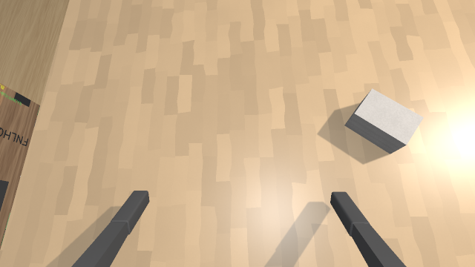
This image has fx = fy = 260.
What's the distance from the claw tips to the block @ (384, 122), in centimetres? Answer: 9.2 cm
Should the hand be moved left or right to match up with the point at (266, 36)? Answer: right
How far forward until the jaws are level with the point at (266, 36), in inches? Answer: 3.3 in
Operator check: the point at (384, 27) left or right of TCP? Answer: right
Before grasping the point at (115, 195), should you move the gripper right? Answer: no
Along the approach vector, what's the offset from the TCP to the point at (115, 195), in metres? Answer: 0.015 m
